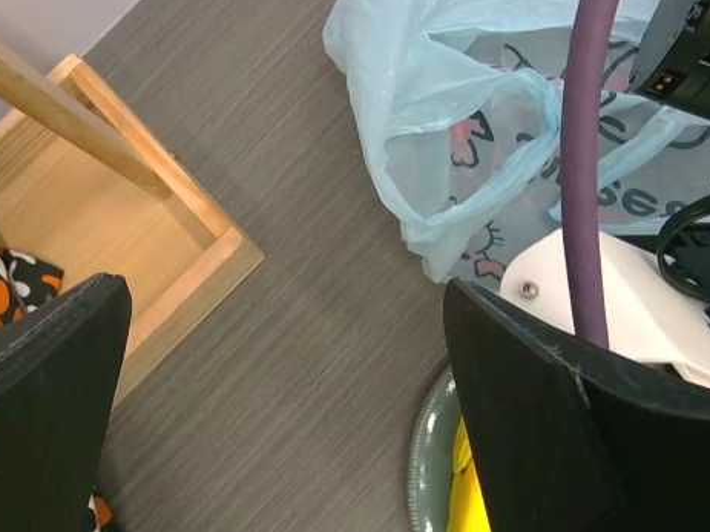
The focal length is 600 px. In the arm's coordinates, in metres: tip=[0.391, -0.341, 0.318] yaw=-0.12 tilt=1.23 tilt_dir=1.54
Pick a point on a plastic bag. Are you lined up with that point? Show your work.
Plastic bag: at (453, 17)
Going straight down, the gripper lands at: (393, 379)
Gap right in the picture ≈ 0.060 m
Gap up in the picture ≈ 0.213 m
Picture right, in the arm's axes = (cos(yaw), sin(yaw)) = (cos(-0.12), sin(-0.12)) = (0.993, -0.120)
Picture up, in the arm's axes = (-sin(yaw), cos(yaw)) = (0.120, 0.993)
Move = gap right * picture right + gap up * picture up = 0.060 * (0.993, -0.120) + 0.213 * (0.120, 0.993) = (0.085, 0.204) m
New position = tip + move = (0.391, -0.341) + (0.085, 0.204) = (0.476, -0.137) m
Length of the move = sqrt(0.085^2 + 0.204^2) = 0.221 m
Lined up (within 0.02 m)? 0.221 >= 0.02, so no
